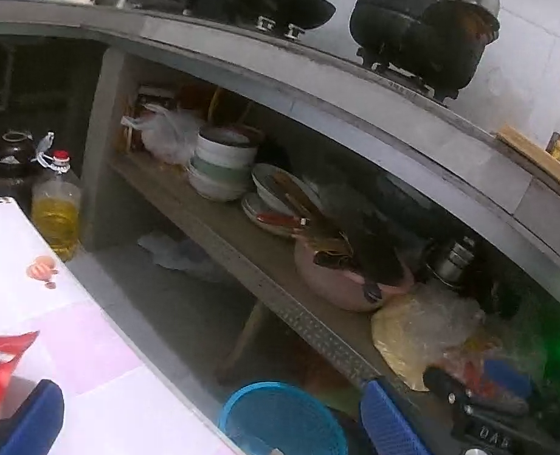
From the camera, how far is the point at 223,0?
0.858 metres

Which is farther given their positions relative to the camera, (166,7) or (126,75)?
(166,7)

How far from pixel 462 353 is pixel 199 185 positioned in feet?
2.287

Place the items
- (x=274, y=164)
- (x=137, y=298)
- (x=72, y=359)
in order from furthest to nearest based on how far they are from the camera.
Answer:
(x=274, y=164), (x=137, y=298), (x=72, y=359)

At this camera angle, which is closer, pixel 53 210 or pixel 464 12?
pixel 464 12

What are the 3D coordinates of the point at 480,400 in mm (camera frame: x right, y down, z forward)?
(139, 106, 204)

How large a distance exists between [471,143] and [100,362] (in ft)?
1.513

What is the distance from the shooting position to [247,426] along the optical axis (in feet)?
2.311

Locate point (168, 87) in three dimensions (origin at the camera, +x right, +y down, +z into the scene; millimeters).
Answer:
(-315, -428, 1035)

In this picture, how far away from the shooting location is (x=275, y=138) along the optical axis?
124.6 centimetres

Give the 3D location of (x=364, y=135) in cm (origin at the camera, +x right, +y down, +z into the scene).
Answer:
(12.6, -13.5, 52.9)

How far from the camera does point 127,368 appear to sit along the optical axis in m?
0.288

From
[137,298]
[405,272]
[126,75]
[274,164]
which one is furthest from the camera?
[274,164]

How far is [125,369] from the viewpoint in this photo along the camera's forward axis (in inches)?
11.29

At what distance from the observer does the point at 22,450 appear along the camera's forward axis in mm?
62

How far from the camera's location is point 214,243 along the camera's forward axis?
801 millimetres

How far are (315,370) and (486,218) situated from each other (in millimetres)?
581

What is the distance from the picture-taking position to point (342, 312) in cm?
71.4

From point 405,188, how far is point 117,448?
0.803m

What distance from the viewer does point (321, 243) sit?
675 millimetres

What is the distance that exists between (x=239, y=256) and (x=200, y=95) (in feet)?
2.077

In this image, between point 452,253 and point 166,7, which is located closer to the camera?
point 452,253

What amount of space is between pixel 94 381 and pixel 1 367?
105 millimetres
